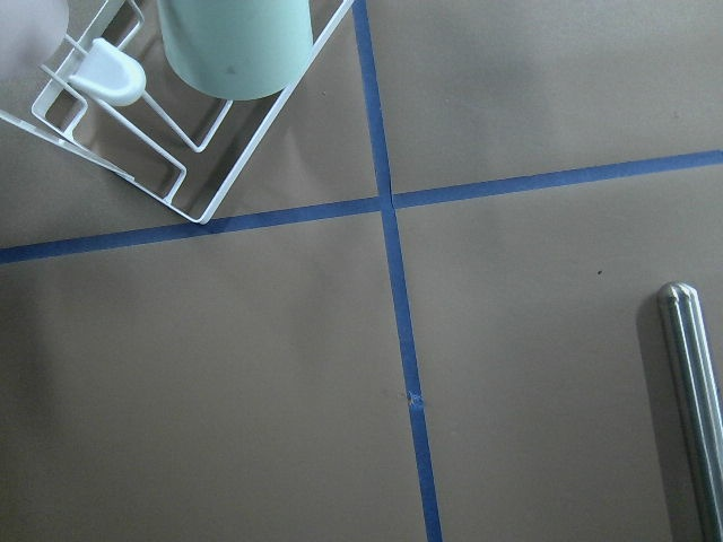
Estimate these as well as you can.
point (83, 407) depth estimate ... 34.6 centimetres
point (436, 50) distance from viewpoint ... 35.6 centimetres
point (511, 255) distance from lens ... 35.6 centimetres
point (425, 110) camera depth ... 35.5 centimetres
point (331, 479) camera depth ... 35.0 centimetres
point (634, 328) z-depth ... 35.7 centimetres
point (699, 516) camera depth ... 35.2 centimetres
Euclidean distance point (699, 516) to point (634, 328) ... 13.5 centimetres
